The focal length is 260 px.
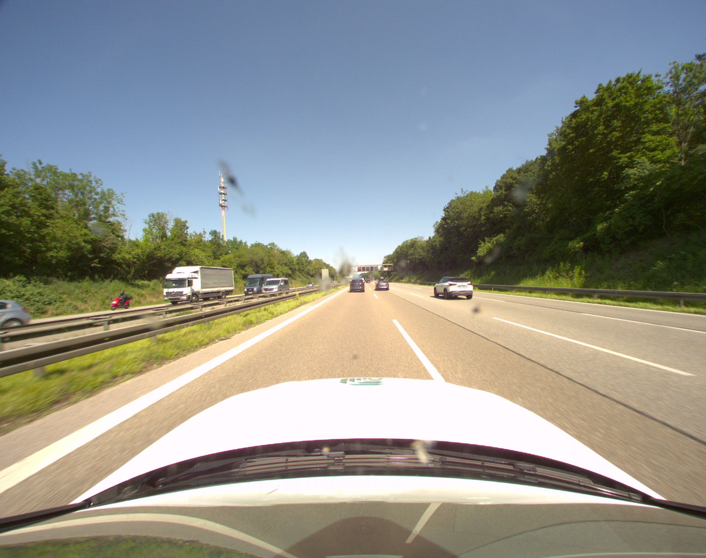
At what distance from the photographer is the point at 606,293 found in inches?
568

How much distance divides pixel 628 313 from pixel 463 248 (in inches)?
1710

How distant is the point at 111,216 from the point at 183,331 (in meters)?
51.1

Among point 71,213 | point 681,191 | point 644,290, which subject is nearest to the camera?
point 644,290

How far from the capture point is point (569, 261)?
24.4 metres

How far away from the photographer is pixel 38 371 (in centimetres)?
381

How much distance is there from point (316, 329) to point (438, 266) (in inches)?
2566

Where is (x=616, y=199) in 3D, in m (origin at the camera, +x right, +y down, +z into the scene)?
(22.41, -6.63, 22.90)

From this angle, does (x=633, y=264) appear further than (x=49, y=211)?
No

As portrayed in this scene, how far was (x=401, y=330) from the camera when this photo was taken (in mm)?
7844

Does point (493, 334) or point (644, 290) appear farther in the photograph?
point (644, 290)

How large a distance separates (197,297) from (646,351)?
31.5 metres

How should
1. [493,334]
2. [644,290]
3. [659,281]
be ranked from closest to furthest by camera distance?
[493,334], [644,290], [659,281]

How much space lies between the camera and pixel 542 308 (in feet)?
40.4

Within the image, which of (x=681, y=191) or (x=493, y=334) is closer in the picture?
(x=493, y=334)

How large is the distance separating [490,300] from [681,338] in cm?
1111

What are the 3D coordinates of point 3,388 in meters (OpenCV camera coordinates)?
(-4.38, 1.36, 3.27)

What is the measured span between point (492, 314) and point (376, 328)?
5.59 m

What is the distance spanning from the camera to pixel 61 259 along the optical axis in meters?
28.0

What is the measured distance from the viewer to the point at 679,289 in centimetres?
1354

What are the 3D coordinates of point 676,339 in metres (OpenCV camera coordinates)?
(7.32, 1.40, 6.08)

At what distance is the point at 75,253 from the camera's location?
92.2ft

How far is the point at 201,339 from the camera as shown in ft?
20.7
